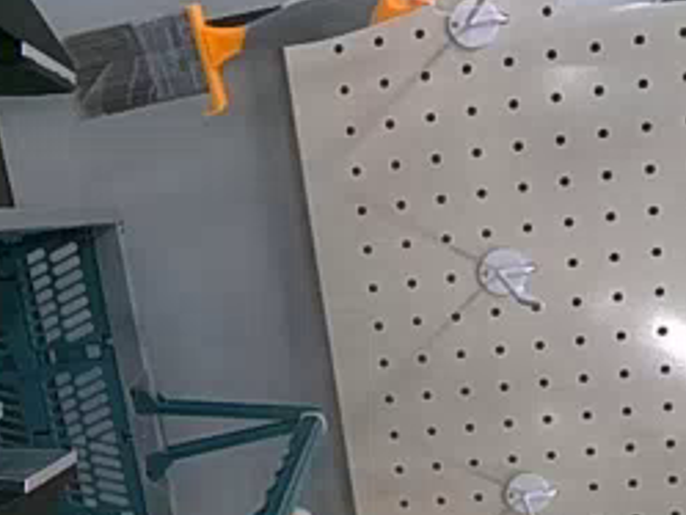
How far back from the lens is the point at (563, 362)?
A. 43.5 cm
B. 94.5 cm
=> A
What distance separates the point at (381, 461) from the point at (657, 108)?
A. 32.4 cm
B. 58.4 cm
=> A
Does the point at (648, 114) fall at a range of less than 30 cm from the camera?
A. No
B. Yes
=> A
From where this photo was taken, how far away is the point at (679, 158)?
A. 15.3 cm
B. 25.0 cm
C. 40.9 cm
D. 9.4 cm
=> C
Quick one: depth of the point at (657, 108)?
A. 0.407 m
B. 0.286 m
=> A
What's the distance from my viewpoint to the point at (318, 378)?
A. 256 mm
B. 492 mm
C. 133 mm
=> B
